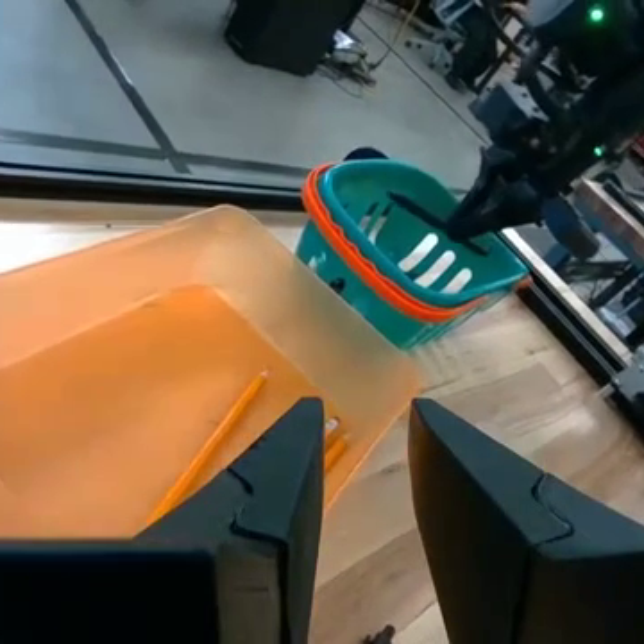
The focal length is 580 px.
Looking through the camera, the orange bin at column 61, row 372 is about 32.6 cm away.
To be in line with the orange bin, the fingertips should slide 15.8 cm left.
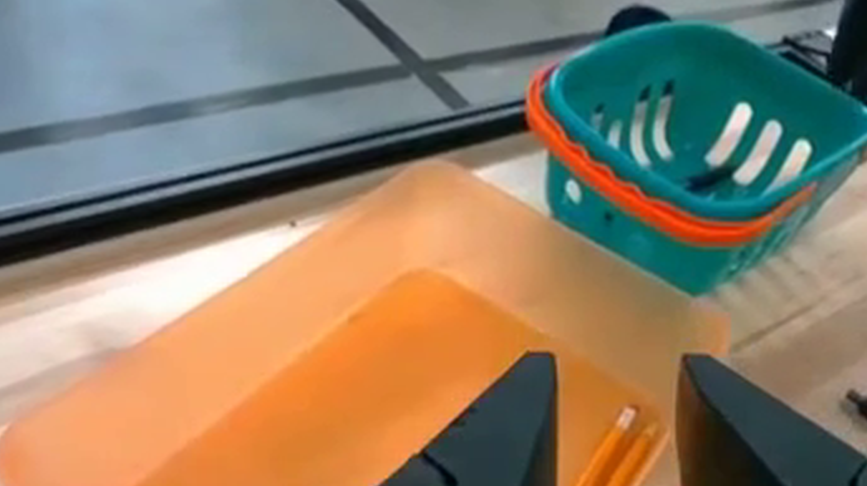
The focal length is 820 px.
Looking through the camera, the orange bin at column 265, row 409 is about 37.5 cm away.
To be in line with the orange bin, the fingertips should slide 14.4 cm left.
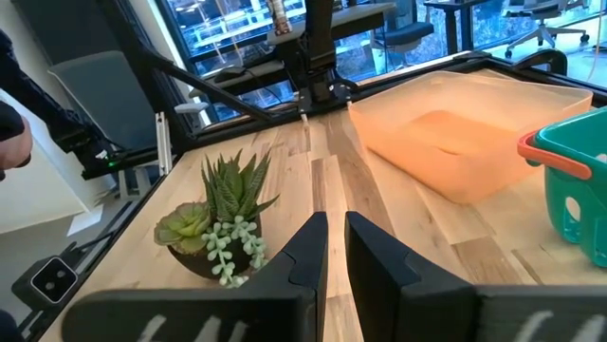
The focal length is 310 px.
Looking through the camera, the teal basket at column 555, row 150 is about 21.1 cm away.
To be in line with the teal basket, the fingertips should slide 16.1 cm right.
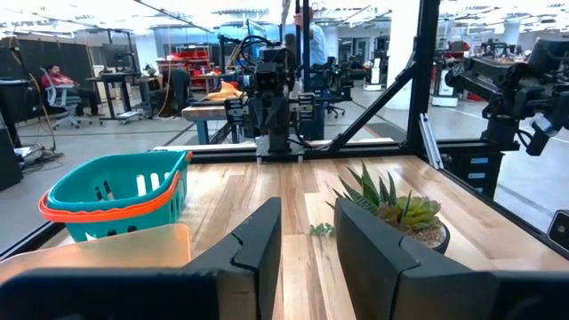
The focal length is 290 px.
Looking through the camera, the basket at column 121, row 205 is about 35.8 cm away.
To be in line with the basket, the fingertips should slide 21.7 cm left.
